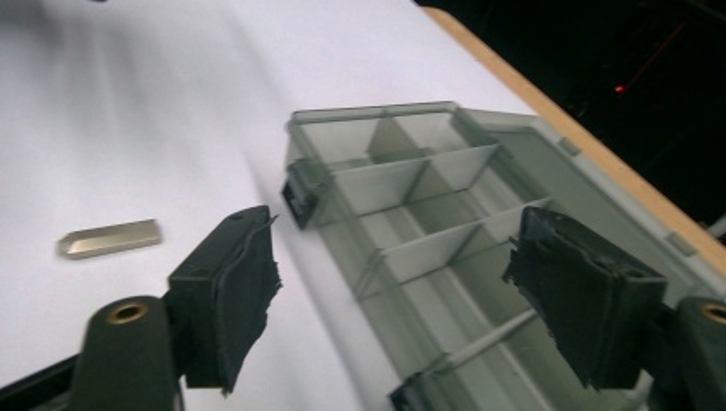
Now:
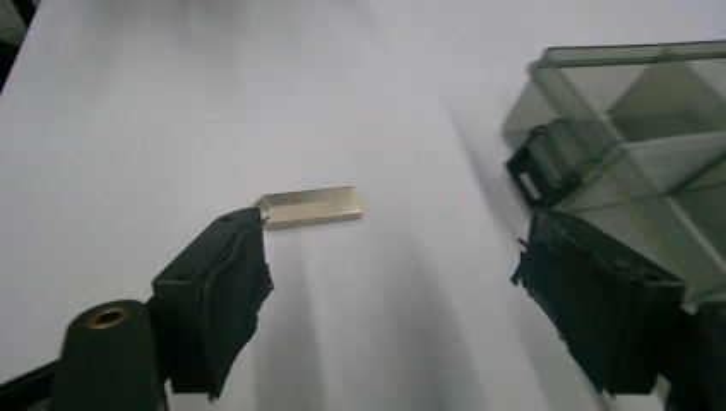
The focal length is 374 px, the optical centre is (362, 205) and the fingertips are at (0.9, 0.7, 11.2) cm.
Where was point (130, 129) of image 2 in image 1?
out of view
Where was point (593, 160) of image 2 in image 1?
[320, 185]
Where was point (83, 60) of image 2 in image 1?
out of view
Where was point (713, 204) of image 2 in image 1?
[435, 211]
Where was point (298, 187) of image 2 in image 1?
[104, 223]
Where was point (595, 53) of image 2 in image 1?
[332, 114]
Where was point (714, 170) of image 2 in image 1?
[419, 186]
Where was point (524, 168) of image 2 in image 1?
[290, 194]
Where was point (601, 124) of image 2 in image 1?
[321, 161]
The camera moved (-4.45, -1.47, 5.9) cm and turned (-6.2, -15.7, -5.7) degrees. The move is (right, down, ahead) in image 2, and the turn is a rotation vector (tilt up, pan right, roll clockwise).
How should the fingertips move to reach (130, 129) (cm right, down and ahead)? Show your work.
Match in image 1: out of view, so can't triangulate
Estimated depth ≈ 14.9 cm
Right of the camera = (x − centre x) × depth / focal length = (130 − 362) × 14.9 / 374 = -9.2 cm
Down from the camera = (y − centre y) × depth / focal length = (129 − 205) × 14.9 / 374 = -3.0 cm
From the fingertips = (right, down, depth) − fingertips = (-9.2, -3.0, 14.9) − (0.9, 0.7, 11.2) = (-10.1, -3.7, 3.7) cm
Would closing now pinch that exact spot? no
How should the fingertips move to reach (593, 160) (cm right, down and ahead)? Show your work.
Match in image 1: (320, 185)
Lens distortion: small
Corrected for the turn = (320, 185) rotated by (6.2, 15.7, 5.7) degrees = (428, 145)
Disparity in x = 428 − 593 = -165 px
Pixels from centre = 428 − 362 = 66 px
Depth = (focal length × move right − pixels from centre × move ahead) / disparity = (374 × (-4.45) − 66 × 5.9) / (-165) = (-1664.3 − 389.4) / (-165) = -2053.7 / (-165) = 12.4 cm
Right of the camera = (x − centre x) × depth / focal length = (593 − 362) × 12.4 / 374 = 7.7 cm
Down from the camera = (y − centre y) × depth / focal length = (160 − 205) × 12.4 / 374 = -1.5 cm
From the fingertips = (right, down, depth) − fingertips = (7.7, -1.5, 12.4) − (0.9, 0.7, 11.2) = (6.8, -2.2, 1.2) cm
Would closing now pinch that exact spot? no
